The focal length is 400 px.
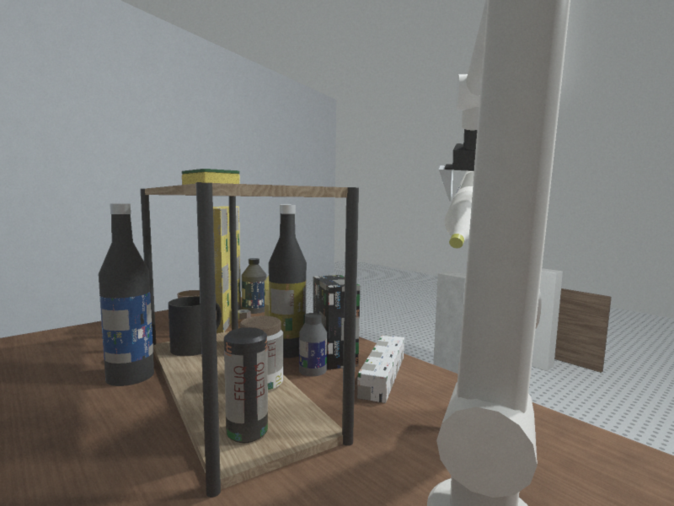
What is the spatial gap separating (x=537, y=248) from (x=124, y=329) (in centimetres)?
62.3

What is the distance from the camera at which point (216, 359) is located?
405 millimetres

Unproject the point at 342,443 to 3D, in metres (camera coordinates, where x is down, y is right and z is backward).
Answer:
(0.246, 0.007, -0.514)

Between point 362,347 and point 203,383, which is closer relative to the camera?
point 203,383

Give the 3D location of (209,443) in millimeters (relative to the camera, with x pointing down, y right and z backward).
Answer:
(197, -132, -412)

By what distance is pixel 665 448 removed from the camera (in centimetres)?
182.5

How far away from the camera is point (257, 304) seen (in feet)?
3.550

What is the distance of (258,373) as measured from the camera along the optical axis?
0.486m

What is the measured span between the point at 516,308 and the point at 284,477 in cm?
32.5

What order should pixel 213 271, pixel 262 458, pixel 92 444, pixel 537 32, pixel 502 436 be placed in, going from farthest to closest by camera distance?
pixel 92 444
pixel 262 458
pixel 213 271
pixel 502 436
pixel 537 32

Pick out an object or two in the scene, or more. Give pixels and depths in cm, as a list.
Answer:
- bottle (288, 282): 76.7 cm
- can (246, 384): 48.0 cm
- mug (186, 325): 75.0 cm

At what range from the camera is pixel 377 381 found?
24.34 inches

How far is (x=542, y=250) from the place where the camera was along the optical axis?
0.310m

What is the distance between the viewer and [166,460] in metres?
0.479

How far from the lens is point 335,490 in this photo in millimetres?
433

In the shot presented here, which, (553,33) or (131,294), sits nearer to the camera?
(553,33)

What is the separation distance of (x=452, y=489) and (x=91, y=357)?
71.9 centimetres

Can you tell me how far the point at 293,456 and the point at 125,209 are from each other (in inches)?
18.32
